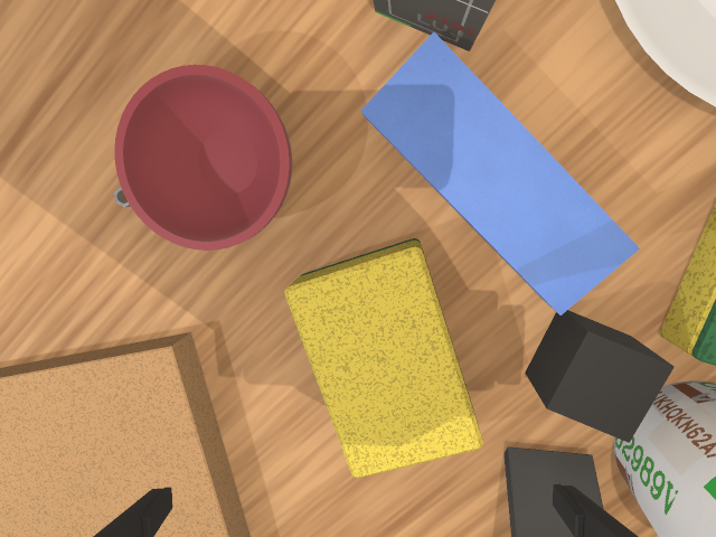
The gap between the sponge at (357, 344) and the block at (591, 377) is 0.03 m.
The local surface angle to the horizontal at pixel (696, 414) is 87 degrees.
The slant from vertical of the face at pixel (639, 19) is 66 degrees.
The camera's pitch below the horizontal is 77 degrees.
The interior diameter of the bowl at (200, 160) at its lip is 0.07 m.
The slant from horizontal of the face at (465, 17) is 90 degrees.
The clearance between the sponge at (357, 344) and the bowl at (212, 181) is 0.03 m.
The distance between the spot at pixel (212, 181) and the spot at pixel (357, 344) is 0.11 m.
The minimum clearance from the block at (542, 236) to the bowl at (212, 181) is 0.03 m.
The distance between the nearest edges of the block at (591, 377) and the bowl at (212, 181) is 0.14 m.
